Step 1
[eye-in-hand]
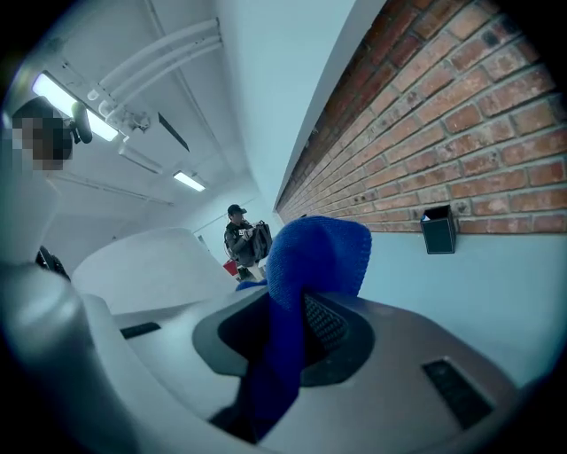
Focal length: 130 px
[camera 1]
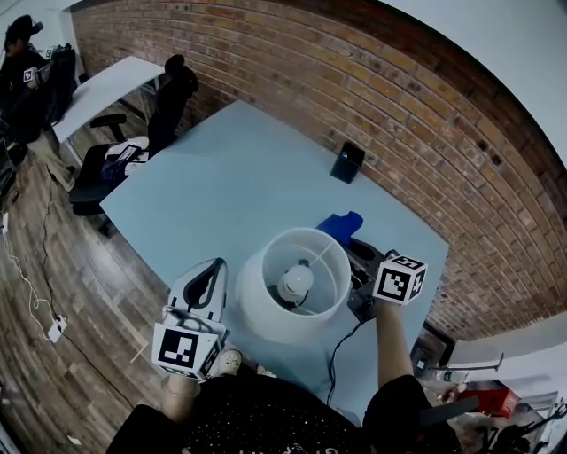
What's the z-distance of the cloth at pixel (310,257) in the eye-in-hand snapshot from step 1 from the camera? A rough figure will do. 10 cm
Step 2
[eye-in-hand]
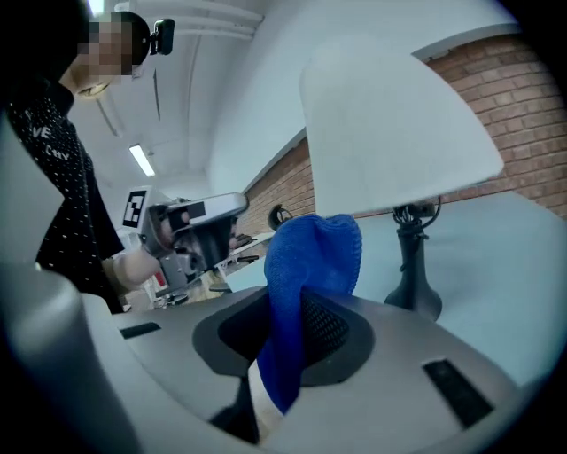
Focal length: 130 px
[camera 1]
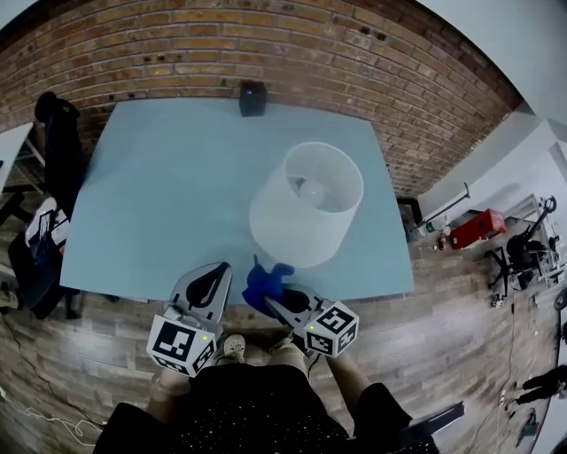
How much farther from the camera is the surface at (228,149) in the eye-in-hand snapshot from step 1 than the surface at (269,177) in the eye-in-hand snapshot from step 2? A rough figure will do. 137 cm
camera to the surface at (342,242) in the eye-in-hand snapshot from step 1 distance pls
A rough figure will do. 10 cm
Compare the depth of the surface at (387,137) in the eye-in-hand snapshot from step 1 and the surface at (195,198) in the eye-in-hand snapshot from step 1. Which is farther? the surface at (195,198) in the eye-in-hand snapshot from step 1
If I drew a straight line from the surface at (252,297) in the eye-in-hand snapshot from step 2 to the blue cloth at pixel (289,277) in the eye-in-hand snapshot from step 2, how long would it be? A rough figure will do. 3 cm
